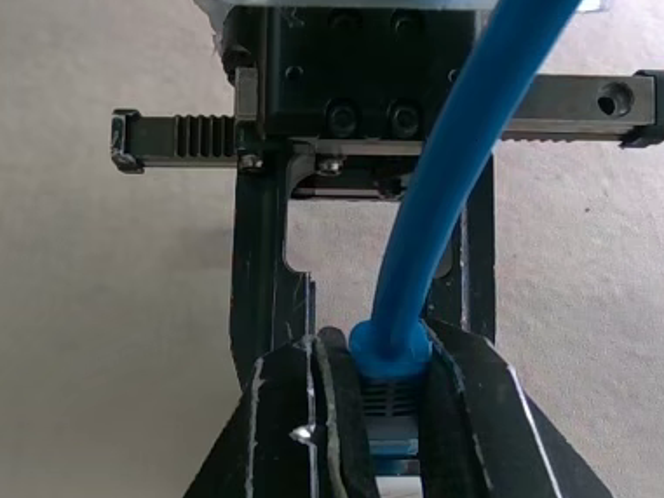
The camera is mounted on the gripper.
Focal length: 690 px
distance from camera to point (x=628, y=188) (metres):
0.195
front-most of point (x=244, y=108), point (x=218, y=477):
point (x=218, y=477)
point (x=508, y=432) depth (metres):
0.068
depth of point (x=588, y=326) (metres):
0.167
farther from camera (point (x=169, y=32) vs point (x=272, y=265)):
point (x=169, y=32)
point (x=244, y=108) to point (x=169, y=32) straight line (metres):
0.117
